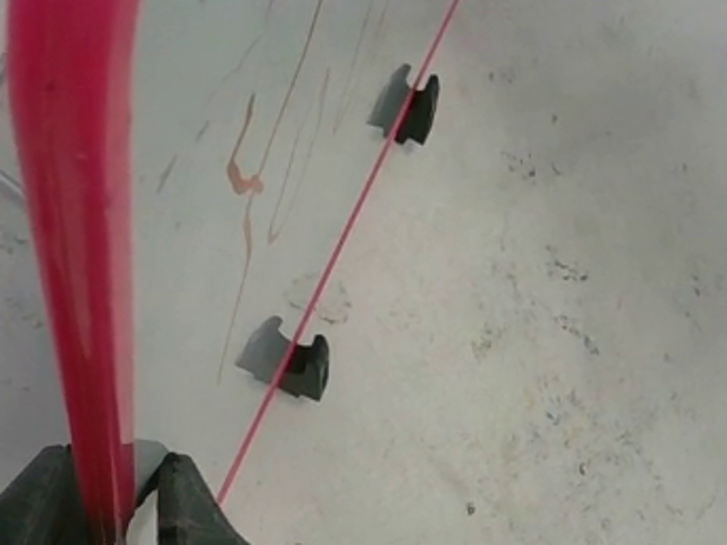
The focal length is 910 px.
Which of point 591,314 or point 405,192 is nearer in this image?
point 405,192

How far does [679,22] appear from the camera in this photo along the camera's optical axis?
62.5cm

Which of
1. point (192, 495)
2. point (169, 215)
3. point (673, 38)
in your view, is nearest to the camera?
point (192, 495)

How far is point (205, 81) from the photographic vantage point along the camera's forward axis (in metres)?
0.38

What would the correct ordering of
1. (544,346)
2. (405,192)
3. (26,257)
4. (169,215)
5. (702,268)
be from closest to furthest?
(26,257) → (169,215) → (405,192) → (544,346) → (702,268)

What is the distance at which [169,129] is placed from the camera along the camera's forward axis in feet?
1.20

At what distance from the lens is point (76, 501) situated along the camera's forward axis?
11.5 centimetres

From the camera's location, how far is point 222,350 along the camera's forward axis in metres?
0.36

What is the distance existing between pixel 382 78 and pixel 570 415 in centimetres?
18.5

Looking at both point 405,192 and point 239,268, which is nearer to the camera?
point 239,268

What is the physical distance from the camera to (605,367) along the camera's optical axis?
0.50 meters

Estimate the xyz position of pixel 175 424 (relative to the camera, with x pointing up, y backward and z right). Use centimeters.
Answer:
(-5.6, -33.3, -7.0)

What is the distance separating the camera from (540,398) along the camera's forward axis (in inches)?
18.18

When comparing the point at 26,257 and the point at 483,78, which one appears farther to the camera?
the point at 483,78

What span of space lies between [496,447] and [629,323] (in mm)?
124

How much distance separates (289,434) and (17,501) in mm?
262

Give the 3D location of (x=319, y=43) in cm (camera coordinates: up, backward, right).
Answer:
(10.3, -43.2, -2.2)

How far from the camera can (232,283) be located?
36.7 cm

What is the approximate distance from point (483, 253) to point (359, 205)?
7.5 centimetres

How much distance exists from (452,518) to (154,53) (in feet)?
0.77

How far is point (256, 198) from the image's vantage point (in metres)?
0.39

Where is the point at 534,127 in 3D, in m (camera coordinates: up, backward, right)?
(0.073, -0.512, 0.084)

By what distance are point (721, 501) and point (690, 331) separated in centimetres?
9.3
